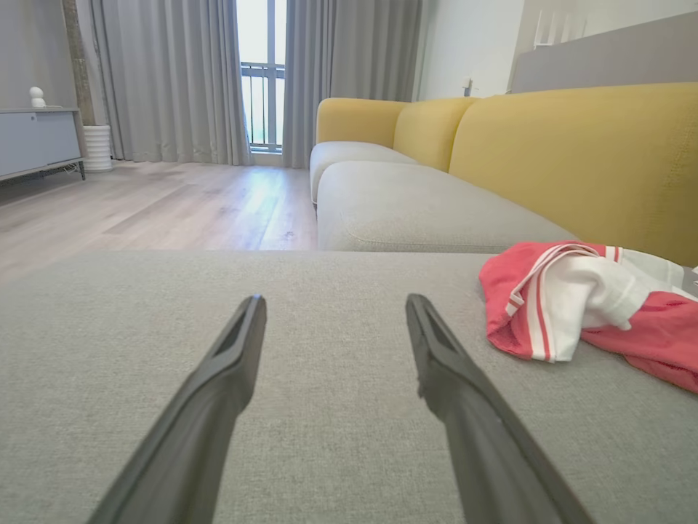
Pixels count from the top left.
Give me the range from the camera to the spot at (421,119).
Approx. 83.4 in.
Guess how far the spot at (641,94) is from the lens.
Approx. 30.1 in.
is the camera less than 20 in away from the spot at (648,27)
(Y/N)
N.
